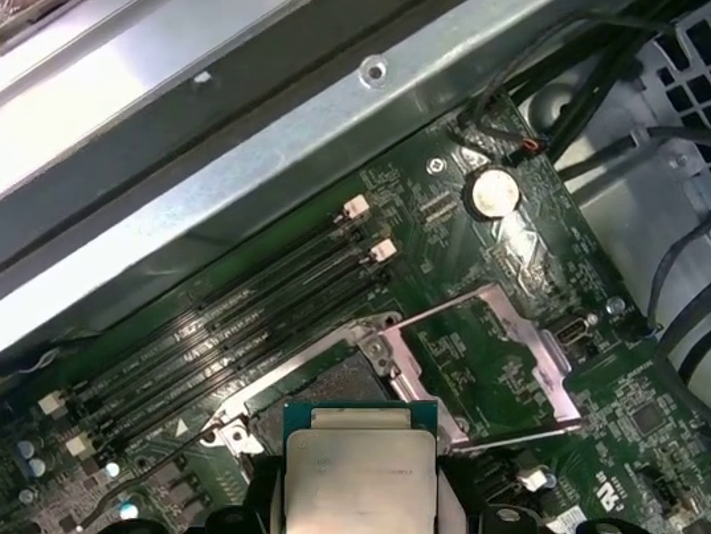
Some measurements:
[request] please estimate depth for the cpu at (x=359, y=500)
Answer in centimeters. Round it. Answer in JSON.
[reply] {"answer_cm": 15}
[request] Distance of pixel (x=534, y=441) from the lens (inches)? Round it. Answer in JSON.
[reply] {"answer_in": 9}
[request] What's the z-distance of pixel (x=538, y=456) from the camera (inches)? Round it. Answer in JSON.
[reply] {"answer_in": 9}
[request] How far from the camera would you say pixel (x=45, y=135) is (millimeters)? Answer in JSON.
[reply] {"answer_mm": 242}
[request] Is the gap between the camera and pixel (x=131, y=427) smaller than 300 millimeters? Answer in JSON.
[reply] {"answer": true}
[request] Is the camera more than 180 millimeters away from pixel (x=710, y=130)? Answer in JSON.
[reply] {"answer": true}
